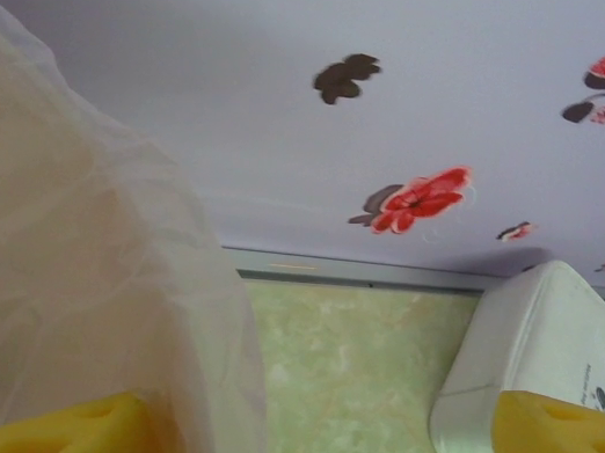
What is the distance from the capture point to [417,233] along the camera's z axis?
466mm

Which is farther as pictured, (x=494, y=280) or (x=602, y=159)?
(x=494, y=280)

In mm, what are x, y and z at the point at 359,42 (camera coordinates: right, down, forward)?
(31, -98, 245)

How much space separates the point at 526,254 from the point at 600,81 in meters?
0.305

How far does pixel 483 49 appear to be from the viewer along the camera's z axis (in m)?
0.256

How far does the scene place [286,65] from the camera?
0.254 meters

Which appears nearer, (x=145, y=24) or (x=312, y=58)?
(x=145, y=24)

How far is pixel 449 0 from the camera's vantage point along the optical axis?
0.742 feet

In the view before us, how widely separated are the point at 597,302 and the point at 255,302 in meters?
0.394

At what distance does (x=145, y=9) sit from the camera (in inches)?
8.54

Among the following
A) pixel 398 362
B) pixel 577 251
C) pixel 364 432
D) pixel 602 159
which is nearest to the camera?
pixel 602 159

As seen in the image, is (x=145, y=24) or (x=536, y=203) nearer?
(x=145, y=24)

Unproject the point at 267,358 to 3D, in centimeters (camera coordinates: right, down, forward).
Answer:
(-3.1, 11.7, 40.2)

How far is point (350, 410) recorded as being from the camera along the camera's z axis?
416 millimetres

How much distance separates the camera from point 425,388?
0.463 m

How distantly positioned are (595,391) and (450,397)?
15.5 cm

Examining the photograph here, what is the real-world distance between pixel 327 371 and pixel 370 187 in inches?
6.99

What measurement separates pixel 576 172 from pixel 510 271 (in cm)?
24.5

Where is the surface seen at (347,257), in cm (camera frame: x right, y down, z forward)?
(4.9, 3.4, 49.8)

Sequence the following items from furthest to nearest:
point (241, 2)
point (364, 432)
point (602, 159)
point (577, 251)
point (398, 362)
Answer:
point (577, 251)
point (398, 362)
point (364, 432)
point (602, 159)
point (241, 2)

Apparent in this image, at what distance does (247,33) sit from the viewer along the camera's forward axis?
234 mm

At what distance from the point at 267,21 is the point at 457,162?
0.196 metres

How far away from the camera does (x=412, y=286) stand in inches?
20.69
